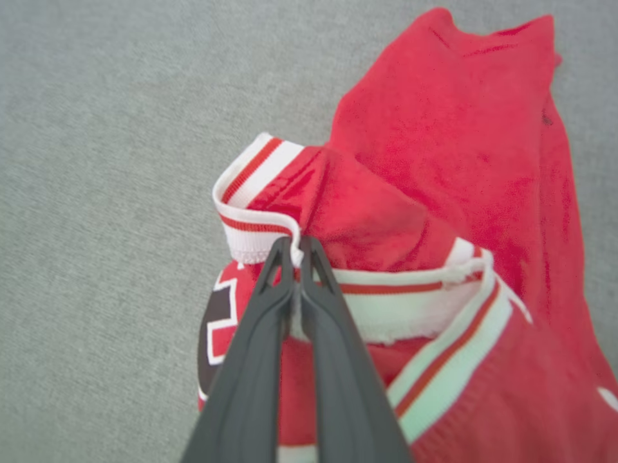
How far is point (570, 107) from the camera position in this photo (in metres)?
0.178

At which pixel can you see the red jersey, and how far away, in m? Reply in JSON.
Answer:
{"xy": [461, 129], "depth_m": 0.171}

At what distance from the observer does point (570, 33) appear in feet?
0.637

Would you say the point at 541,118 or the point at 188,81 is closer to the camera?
the point at 541,118

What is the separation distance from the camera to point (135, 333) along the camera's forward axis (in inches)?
6.50

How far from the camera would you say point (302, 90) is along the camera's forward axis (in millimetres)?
190

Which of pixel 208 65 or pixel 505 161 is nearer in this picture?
pixel 505 161

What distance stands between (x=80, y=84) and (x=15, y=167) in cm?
7.2

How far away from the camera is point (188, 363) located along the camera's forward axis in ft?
0.525

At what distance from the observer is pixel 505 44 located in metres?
0.185

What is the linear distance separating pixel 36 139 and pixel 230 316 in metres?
0.194

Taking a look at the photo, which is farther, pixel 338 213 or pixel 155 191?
pixel 155 191

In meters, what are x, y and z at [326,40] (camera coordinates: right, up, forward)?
(0.011, 0.124, 0.200)

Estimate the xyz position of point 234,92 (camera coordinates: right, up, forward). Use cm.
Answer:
(-4.7, 8.7, 19.4)

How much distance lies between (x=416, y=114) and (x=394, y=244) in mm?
85

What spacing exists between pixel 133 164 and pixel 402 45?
6.90 inches

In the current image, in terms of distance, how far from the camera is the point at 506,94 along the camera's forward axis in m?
0.173

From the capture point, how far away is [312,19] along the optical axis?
20.7 cm
